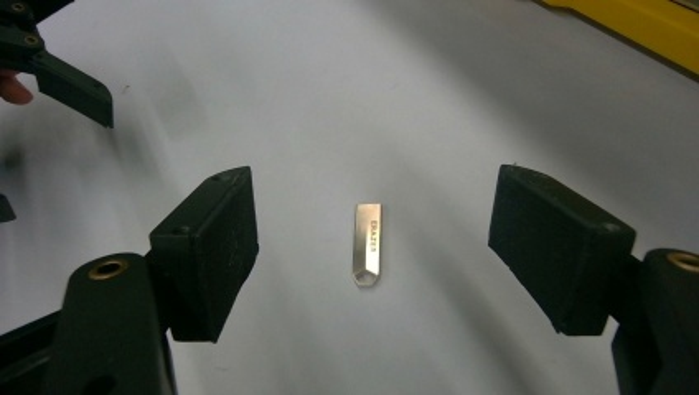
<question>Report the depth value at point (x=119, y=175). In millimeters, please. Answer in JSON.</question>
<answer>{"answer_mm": 221}</answer>
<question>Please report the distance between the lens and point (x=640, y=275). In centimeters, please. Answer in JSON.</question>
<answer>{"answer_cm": 6.9}</answer>
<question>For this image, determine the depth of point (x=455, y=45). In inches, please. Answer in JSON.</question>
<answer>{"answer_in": 7.9}</answer>
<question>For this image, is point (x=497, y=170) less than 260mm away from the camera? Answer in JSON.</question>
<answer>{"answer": true}</answer>
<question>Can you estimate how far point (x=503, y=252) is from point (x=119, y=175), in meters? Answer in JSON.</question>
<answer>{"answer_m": 0.223}</answer>
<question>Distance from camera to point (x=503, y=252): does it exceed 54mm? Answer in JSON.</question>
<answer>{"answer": true}</answer>
